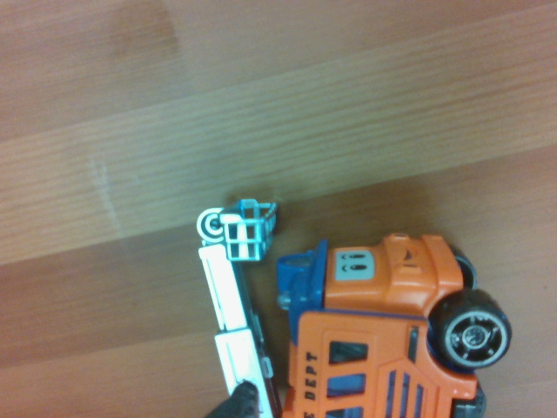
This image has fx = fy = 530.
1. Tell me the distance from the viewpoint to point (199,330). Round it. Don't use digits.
Twenty-one centimetres
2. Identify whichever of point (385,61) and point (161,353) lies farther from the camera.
Point (161,353)
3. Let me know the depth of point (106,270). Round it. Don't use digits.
Twenty centimetres
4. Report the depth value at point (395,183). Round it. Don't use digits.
Nineteen centimetres
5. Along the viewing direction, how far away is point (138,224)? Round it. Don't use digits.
Twenty centimetres
